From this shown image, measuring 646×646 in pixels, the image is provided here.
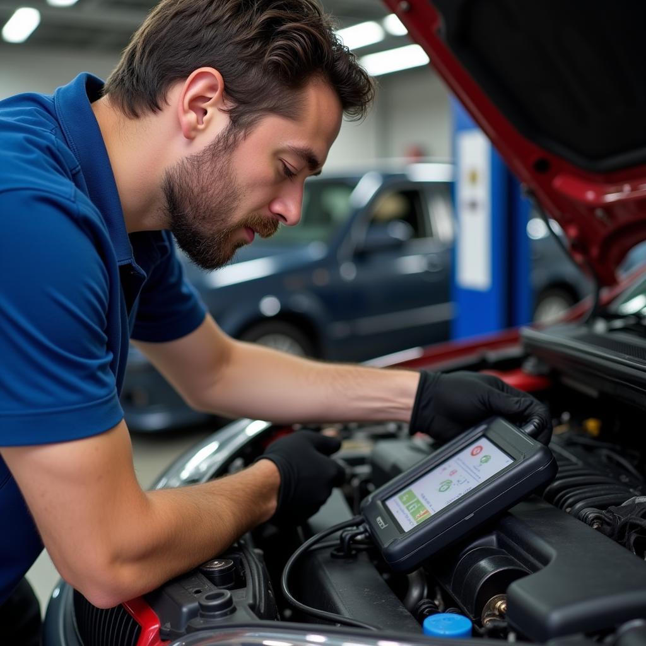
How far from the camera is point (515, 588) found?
0.75 meters

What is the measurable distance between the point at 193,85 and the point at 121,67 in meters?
0.21

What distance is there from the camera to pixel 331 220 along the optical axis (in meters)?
4.46

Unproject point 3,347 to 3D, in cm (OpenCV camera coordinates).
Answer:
(-35, 3, 80)

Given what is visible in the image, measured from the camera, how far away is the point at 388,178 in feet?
14.9

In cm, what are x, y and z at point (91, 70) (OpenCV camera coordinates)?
(-342, -372, 1060)

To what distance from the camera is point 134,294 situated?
116 cm

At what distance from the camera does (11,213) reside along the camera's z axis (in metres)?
0.82

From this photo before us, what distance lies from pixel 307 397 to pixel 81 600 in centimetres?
54

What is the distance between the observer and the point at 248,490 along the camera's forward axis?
106cm

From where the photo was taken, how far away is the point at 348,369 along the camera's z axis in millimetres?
1443

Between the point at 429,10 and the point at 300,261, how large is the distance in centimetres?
276

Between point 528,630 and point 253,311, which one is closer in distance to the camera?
point 528,630

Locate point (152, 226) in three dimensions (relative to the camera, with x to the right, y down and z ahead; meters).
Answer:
(-0.28, -0.16, 1.17)

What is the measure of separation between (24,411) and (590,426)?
1.09 metres

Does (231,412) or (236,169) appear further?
(231,412)

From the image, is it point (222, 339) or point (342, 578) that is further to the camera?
point (222, 339)

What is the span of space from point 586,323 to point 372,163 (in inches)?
492

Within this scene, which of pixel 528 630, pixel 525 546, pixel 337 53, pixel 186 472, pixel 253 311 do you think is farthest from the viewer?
pixel 253 311

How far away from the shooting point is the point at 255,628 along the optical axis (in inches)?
29.4

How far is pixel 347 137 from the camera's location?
13641 mm

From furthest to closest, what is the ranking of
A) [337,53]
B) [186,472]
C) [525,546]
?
[186,472]
[337,53]
[525,546]

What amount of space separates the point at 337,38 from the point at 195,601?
889mm
